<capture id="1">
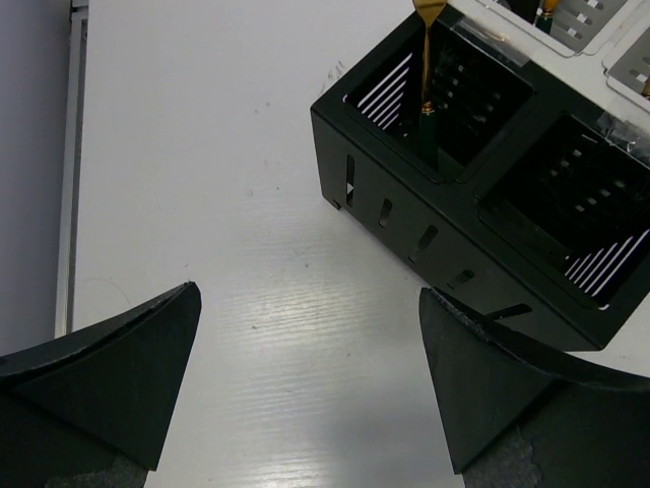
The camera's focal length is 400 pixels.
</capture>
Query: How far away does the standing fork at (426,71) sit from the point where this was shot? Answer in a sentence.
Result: The scene depth at the standing fork at (426,71) is 25.0 cm.
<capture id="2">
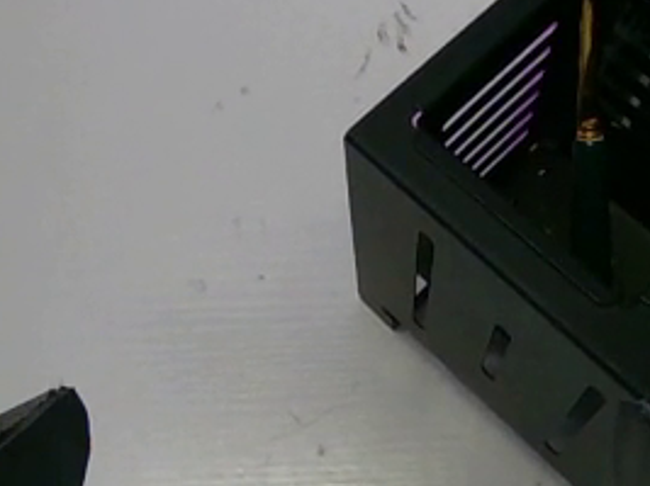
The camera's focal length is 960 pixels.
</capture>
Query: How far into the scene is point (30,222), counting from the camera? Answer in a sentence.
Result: Seen from the camera, point (30,222) lies at a depth of 39.8 cm.
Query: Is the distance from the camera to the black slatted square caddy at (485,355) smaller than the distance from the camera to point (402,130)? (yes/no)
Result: No
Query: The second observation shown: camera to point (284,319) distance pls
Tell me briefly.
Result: The camera is separated from point (284,319) by 37.5 cm.
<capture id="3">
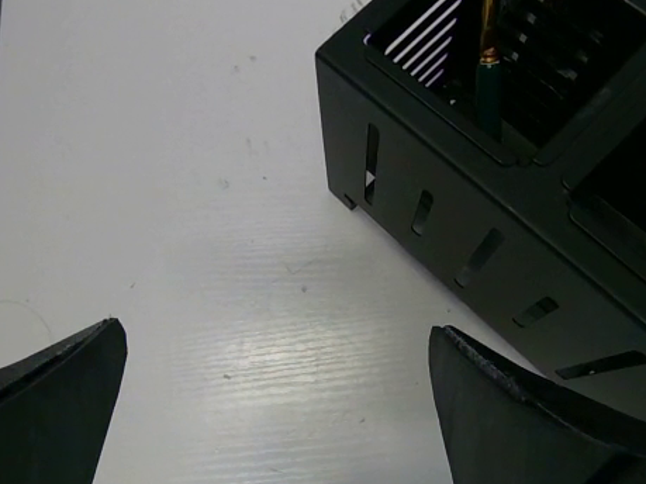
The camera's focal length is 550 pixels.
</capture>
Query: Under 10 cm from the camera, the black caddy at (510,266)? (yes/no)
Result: No
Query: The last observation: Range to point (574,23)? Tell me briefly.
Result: The camera is separated from point (574,23) by 23.1 cm.
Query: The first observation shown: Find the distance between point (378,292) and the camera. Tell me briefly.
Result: Point (378,292) appears at a camera distance of 32.1 cm.
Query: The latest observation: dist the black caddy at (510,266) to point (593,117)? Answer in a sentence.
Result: The 3D distance between the black caddy at (510,266) and point (593,117) comes to 6.0 cm.
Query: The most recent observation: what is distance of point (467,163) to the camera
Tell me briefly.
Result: The scene depth at point (467,163) is 19.2 cm.
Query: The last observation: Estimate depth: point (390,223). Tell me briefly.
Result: Point (390,223) appears at a camera distance of 28.7 cm.
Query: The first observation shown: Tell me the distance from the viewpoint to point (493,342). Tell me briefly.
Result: The depth of point (493,342) is 9.1 cm.
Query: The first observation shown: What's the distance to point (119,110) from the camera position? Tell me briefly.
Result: Along the camera's viewing axis, point (119,110) is 38.0 cm out.
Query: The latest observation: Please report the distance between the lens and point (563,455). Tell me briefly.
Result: Point (563,455) sits 7.6 cm from the camera.
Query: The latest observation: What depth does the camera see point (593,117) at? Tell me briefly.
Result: Looking through the camera, point (593,117) is about 19.4 cm away.
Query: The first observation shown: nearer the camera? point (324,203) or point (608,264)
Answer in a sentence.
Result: Of point (324,203) and point (608,264), the camera is closer to point (608,264).
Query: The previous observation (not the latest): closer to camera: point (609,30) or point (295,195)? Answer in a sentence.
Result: Point (609,30) and point (295,195) differ in depth, and the closer of them is point (609,30).
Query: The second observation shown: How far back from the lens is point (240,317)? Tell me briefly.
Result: The distance from the camera to point (240,317) is 37.6 cm.
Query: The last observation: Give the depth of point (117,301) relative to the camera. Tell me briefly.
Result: The z-distance from the camera to point (117,301) is 32.0 cm.
